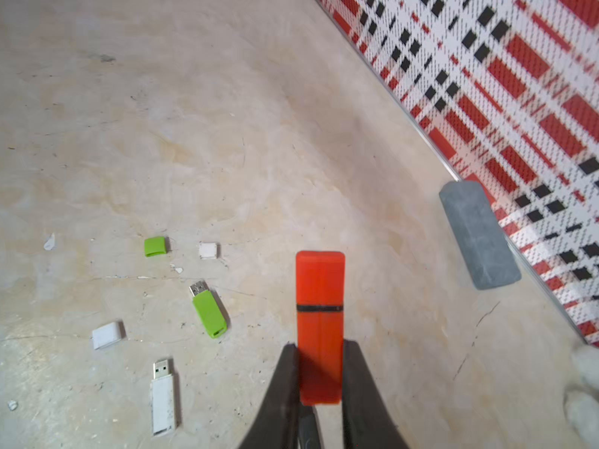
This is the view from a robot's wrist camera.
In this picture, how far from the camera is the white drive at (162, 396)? 231 mm or so.
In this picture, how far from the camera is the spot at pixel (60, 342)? 237 mm or so.
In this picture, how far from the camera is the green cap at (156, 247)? 279 mm or so.
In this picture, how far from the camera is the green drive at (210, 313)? 264 mm or so.
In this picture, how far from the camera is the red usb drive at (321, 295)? 87 mm or so.
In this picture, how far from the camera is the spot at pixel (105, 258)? 271 mm or so.
